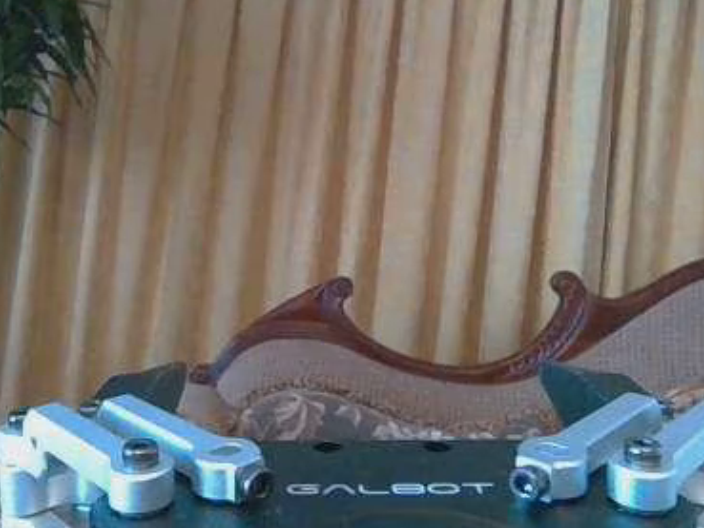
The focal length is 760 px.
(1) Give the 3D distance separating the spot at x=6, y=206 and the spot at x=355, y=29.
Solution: 4 feet.
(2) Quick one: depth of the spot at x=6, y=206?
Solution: 8 feet.
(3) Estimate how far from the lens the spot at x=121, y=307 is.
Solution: 8 feet.
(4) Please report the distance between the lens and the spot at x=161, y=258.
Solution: 8 feet.
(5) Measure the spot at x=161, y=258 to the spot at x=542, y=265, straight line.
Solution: 4 feet.
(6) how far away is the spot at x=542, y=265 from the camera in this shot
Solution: 8 feet.
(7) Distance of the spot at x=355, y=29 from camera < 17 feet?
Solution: Yes.
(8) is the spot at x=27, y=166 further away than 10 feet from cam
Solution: No.
